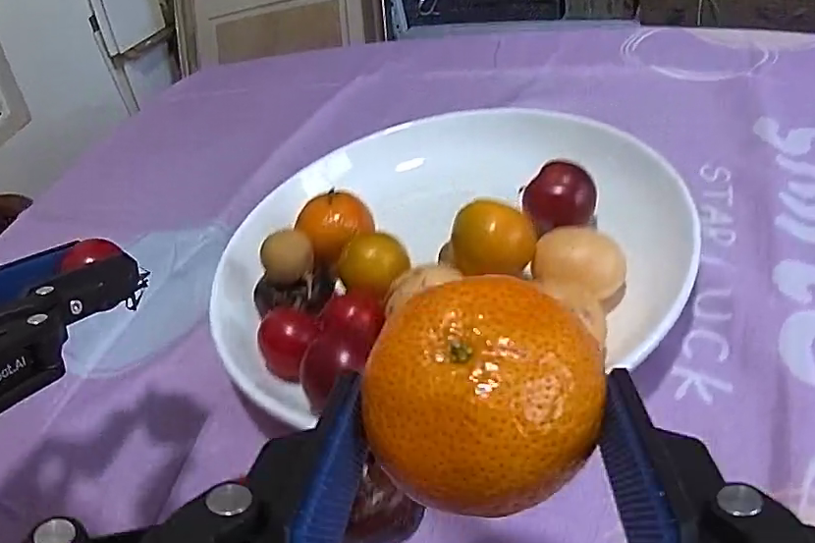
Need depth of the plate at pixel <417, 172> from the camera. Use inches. approx. 15.6 inches
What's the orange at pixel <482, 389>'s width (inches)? approx. 1.8 inches
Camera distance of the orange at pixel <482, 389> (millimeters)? approx. 100 millimeters
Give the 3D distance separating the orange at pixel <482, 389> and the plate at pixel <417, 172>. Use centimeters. approx. 30.6 centimeters
